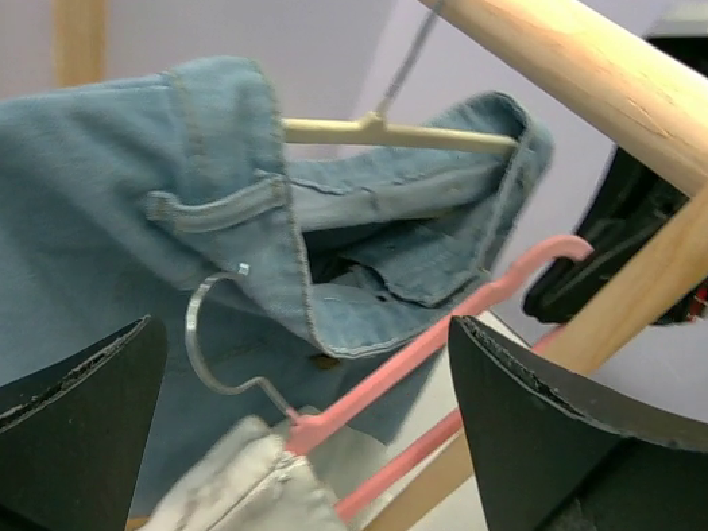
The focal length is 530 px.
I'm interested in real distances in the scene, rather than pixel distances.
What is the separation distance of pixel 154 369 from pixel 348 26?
85.2 cm

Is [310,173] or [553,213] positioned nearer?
[310,173]

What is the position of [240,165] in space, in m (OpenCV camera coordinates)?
(-0.042, -0.037, 0.195)

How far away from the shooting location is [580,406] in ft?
0.278

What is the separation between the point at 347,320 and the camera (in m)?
0.259

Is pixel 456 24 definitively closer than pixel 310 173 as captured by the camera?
Yes

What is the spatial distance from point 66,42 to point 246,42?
0.961 ft

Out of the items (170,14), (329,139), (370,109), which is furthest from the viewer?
(370,109)

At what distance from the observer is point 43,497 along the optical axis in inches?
3.27

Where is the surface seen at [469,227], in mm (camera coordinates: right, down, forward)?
(70, -23, 326)

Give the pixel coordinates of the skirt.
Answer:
[251,526]

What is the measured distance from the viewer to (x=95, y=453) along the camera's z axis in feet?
0.335

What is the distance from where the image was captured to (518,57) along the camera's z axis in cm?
18.6

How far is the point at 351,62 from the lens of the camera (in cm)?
94.9

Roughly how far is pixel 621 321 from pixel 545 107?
72.6 centimetres

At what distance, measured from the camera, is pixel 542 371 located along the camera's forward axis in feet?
0.334

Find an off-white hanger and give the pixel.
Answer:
[397, 135]

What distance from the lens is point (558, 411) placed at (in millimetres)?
83

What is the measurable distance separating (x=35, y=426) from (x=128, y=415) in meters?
0.040
